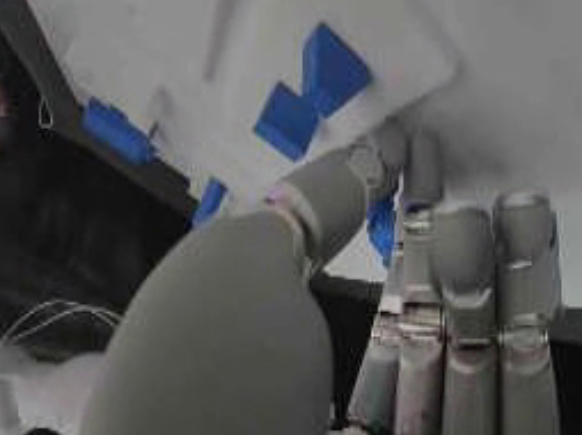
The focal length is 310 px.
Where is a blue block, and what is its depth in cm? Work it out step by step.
Position in the image: (335, 74)
Edges: (305, 44), (349, 97)
Size in the image = sqrt((349 - 305)^2 + (97 - 44)^2) = 69 px
Actual size: about 1.9 cm
Depth = focal length * actual size / size in the image = 310 * 1.9 / 69 = 8.5 cm
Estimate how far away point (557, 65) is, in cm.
6.8
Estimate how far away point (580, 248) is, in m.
0.120
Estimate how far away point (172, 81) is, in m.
0.159
